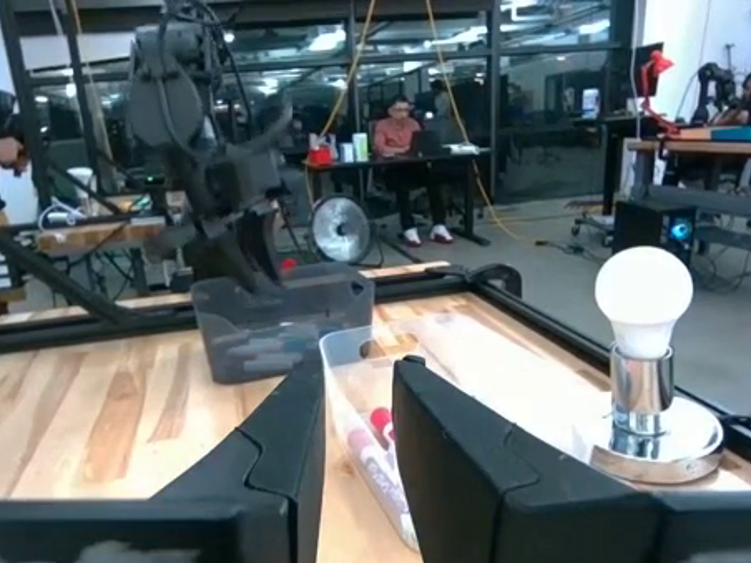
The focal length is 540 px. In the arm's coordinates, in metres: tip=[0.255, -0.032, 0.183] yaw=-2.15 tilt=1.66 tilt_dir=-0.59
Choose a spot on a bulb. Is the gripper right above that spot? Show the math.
Bulb: pixel (642, 279)
Where the gripper would land: below the image
Offset right in the image ≈ 0.200 m
Offset up in the image ≈ 0.246 m
Image right, in the arm's axes = (cos(yaw), sin(yaw)) = (cos(-2.15), sin(-2.15)) = (-0.547, -0.837)
Image up, in the arm's axes = (-sin(yaw), cos(yaw)) = (0.837, -0.547)
Move = offset right × image right + offset up × image up = 0.200 × (-0.547, -0.837) + 0.246 × (0.837, -0.547) = (0.097, -0.302) m
Target = tip + move = (0.255, -0.032) + (0.097, -0.302) = (0.352, -0.334) m
Distance to move = √(0.097² + (-0.302)²) = 0.317 m
Lined up (within 0.02 m)? 0.317 ≥ 0.02, so no
